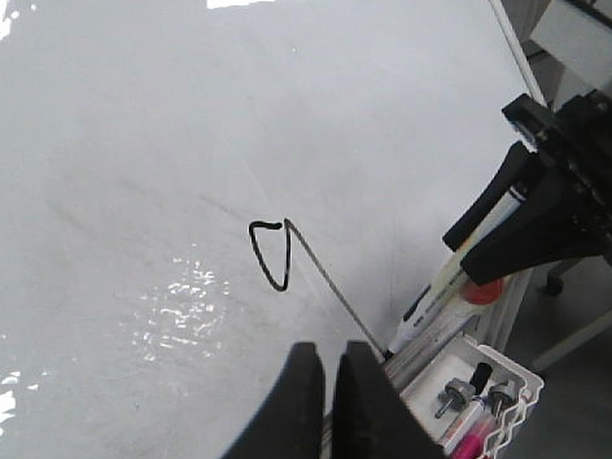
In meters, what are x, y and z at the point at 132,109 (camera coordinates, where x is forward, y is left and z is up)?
(0.315, 0.084, 0.059)

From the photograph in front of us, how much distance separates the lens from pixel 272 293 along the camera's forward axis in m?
0.35

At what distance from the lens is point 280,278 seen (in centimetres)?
35.4

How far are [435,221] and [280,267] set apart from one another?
15.7cm

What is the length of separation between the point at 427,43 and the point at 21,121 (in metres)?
0.35

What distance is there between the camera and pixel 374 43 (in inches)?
18.55

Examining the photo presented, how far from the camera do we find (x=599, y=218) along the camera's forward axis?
12.31 inches

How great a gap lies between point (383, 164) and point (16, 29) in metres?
0.24

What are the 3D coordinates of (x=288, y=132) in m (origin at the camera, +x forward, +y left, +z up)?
(0.386, 0.011, 0.059)

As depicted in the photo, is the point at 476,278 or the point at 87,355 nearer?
the point at 87,355

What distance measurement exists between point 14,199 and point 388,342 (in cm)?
23.1

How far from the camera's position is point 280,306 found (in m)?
0.35

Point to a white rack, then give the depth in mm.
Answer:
(490, 409), 600 mm

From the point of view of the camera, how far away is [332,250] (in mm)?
386

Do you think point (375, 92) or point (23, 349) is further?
point (375, 92)

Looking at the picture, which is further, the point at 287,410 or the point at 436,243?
the point at 436,243

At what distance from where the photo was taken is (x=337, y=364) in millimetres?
101

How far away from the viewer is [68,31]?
0.30 meters
